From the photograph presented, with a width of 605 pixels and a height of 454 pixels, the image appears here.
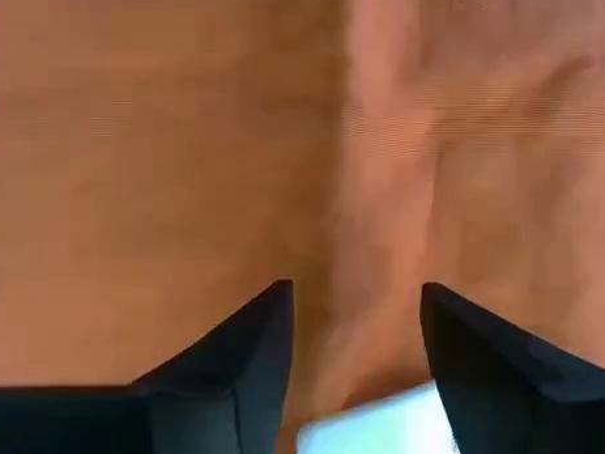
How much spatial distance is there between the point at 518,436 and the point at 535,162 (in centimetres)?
8.2

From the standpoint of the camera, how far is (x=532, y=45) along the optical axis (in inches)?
4.56

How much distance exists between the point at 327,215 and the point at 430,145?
0.119ft

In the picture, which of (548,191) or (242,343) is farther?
(548,191)

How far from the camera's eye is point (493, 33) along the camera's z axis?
0.385 feet

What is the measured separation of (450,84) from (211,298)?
0.096m

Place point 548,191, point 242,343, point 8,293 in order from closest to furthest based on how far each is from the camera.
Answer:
point 242,343
point 548,191
point 8,293

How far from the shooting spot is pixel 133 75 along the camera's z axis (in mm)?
133

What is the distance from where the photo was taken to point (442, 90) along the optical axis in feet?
0.394

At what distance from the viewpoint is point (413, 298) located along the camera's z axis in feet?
0.406

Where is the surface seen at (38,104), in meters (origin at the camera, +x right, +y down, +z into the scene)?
(-0.085, -0.040, 0.138)

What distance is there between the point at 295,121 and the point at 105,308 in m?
0.085

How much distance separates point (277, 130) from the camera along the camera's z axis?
0.126m

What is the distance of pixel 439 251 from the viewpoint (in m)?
0.122

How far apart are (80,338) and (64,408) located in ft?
0.391

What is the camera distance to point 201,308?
0.133 meters

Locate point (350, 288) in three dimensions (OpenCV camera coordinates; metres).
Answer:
(0.015, 0.018, 0.126)

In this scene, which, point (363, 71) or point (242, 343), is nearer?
point (242, 343)

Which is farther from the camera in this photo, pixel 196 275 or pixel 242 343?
pixel 196 275

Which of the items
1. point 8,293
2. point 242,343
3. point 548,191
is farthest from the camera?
point 8,293

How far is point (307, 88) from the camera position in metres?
0.125

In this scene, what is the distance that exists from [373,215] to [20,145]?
11.6cm

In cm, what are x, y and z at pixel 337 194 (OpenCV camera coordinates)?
(1.1, -1.0, 12.5)
